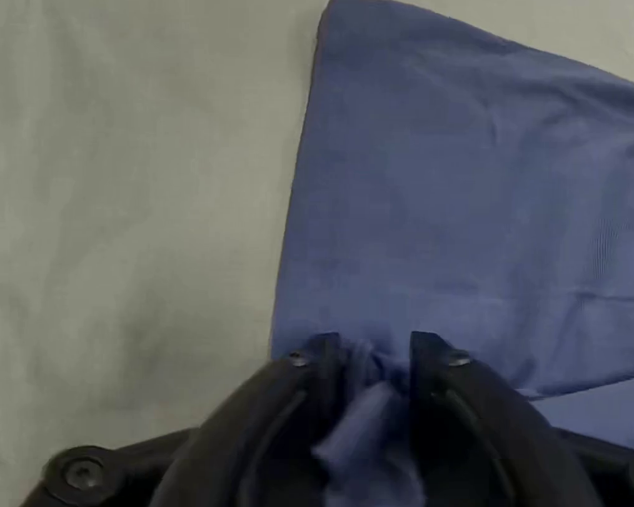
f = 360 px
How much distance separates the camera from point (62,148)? That's 15.5 cm.
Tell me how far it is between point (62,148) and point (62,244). Somewhere around 5.3 cm.
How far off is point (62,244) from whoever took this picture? That's 14.3 cm.
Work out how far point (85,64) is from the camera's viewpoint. Approximately 17.0 cm.
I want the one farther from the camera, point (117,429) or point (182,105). Point (182,105) is the farther one.
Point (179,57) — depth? About 17.0 cm from the camera.
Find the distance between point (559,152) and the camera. It's about 15.4 cm away.
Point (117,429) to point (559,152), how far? About 24.7 cm, straight-line.
